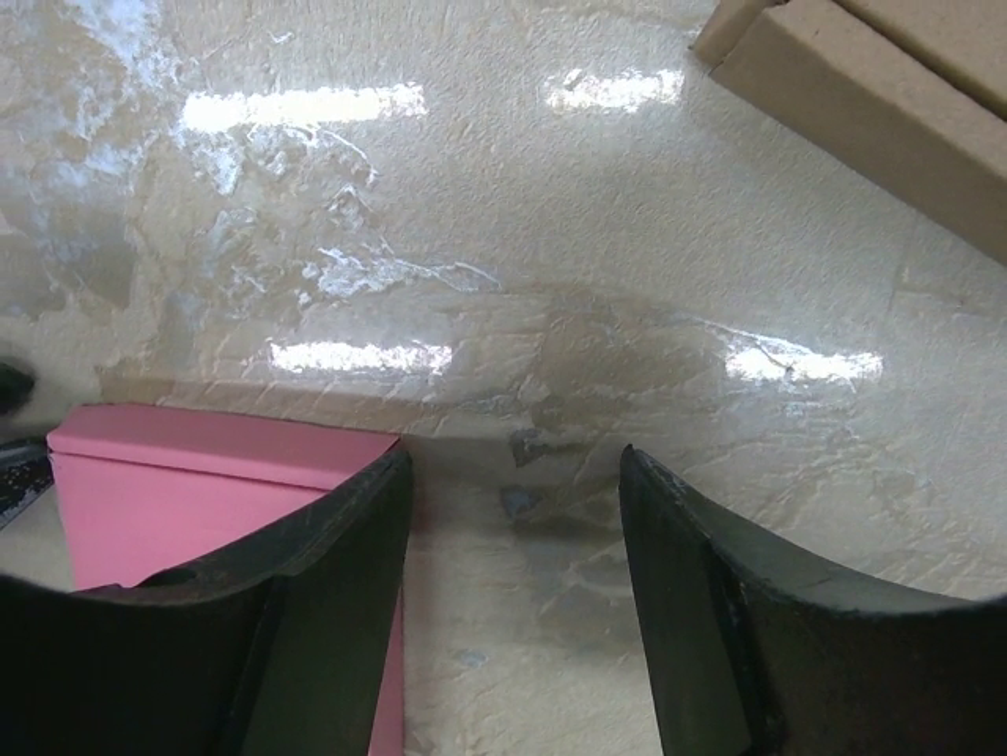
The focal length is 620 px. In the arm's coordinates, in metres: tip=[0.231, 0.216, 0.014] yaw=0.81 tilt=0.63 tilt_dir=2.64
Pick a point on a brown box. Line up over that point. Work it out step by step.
Brown box: at (892, 85)
Where the gripper would land: (514, 452)
Gap right in the image ≈ 0.057 m
Gap up in the image ≈ 0.074 m
Image right, in the arm's axes = (cos(yaw), sin(yaw)) = (cos(0.81), sin(0.81)) = (0.689, 0.724)
Image up, in the arm's axes = (-sin(yaw), cos(yaw)) = (-0.724, 0.689)
Move = gap right × image right + gap up × image up = 0.057 × (0.689, 0.724) + 0.074 × (-0.724, 0.689) = (-0.014, 0.092) m
Goal = tip + move = (0.231, 0.216) + (-0.014, 0.092) = (0.217, 0.308) m
Distance to move = √((-0.014)² + 0.092²) = 0.093 m
Lined up already (within 0.02 m)? 0.093 ≥ 0.02, so no
